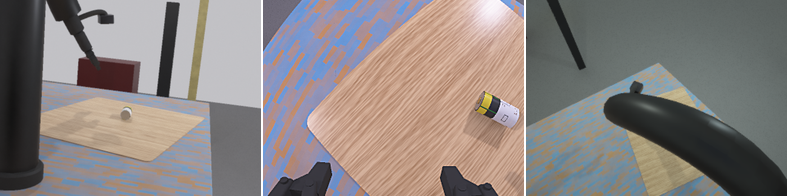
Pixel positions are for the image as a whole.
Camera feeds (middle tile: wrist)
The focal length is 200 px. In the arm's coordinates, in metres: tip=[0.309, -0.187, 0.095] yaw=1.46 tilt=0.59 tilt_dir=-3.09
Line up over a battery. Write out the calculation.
Battery: pixel (497, 109)
Where the gripper would land: (397, 160)
Error right in the picture ≈ 0.113 m
Error up in the picture ≈ 0.058 m
Picture right, in the arm's axes = (cos(yaw), sin(yaw)) = (cos(1.46), sin(1.46)) = (0.111, 0.994)
Picture up, in the arm's axes = (-sin(yaw), cos(yaw)) = (-0.994, 0.111)
Move = error right × picture right + error up × picture up = 0.113 × (0.111, 0.994) + 0.058 × (-0.994, 0.111) = (-0.045, 0.119) m
New position = tip + move = (0.309, -0.187) + (-0.045, 0.119) = (0.264, -0.068) m
Length of the move = √((-0.045)² + 0.119²) = 0.127 m
Lined up already (within 0.02 m)? 0.127 ≥ 0.02, so no
